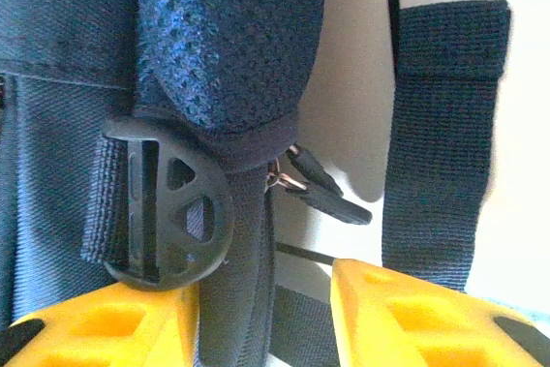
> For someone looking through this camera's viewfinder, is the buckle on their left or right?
Left
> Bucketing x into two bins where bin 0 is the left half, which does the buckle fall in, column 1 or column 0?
Column 0
